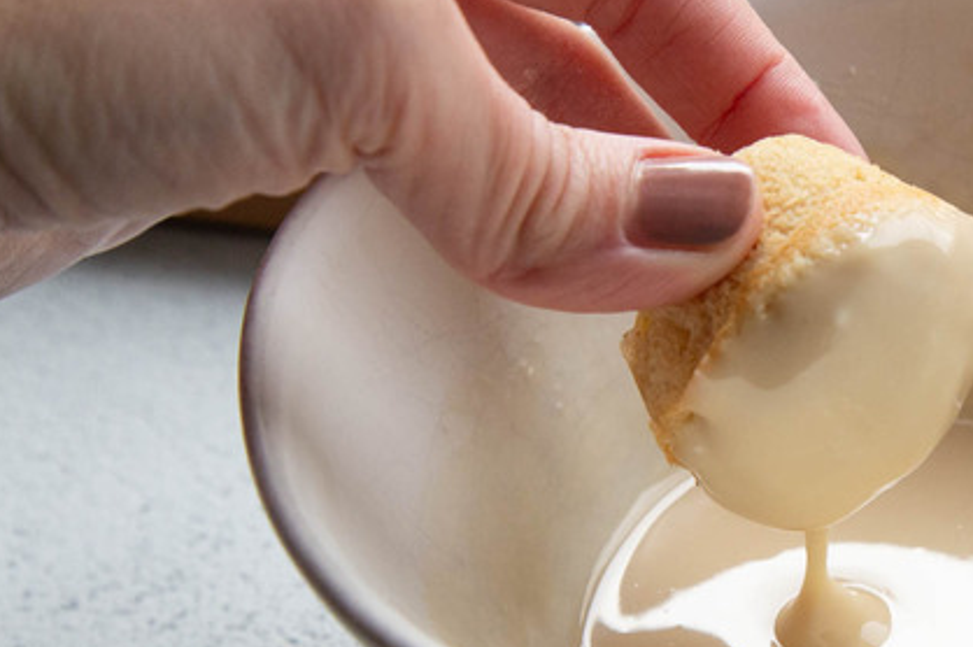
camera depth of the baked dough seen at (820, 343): 30.9 cm
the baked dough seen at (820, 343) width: 4.3 cm
